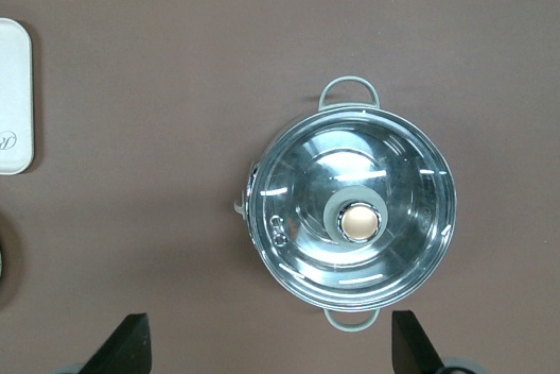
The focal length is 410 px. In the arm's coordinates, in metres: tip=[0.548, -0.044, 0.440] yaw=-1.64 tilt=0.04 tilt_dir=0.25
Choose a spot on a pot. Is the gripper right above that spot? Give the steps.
Pot: at (346, 207)
Going straight down, the gripper lands at: (291, 189)
Gap right in the picture ≈ 0.060 m
Gap up in the picture ≈ -0.003 m
Picture right, in the arm's axes = (cos(yaw), sin(yaw)) = (cos(-1.64), sin(-1.64)) = (-0.069, -0.998)
Picture up, in the arm's axes = (-sin(yaw), cos(yaw)) = (0.998, -0.069)
Move = gap right × picture right + gap up × picture up = 0.060 × (-0.069, -0.998) + (-0.003) × (0.998, -0.069) = (-0.007, -0.060) m
Target = tip + move = (0.548, -0.044) + (-0.007, -0.060) = (0.541, -0.104) m
Distance to move = √((-0.007)² + (-0.060)²) = 0.060 m
Lined up (within 0.02 m)? 0.060 ≥ 0.02, so no
